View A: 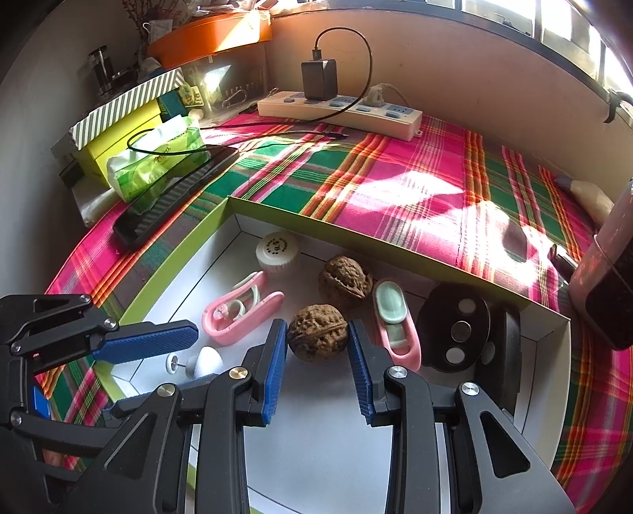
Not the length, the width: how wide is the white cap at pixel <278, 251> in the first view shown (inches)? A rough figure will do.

1 inch

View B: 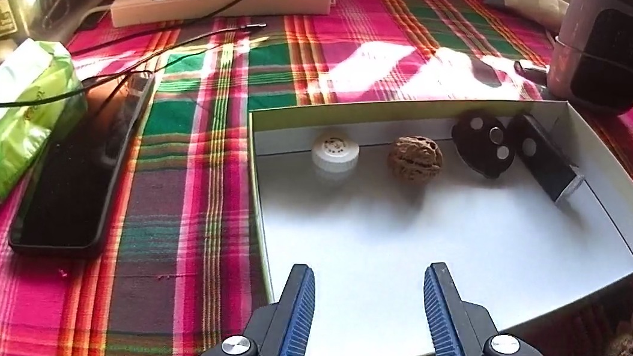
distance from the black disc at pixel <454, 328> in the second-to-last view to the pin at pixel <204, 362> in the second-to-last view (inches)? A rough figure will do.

5 inches

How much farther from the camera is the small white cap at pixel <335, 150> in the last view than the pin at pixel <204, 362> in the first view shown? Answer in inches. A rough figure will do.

4 inches

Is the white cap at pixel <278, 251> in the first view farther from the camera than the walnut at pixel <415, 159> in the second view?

No

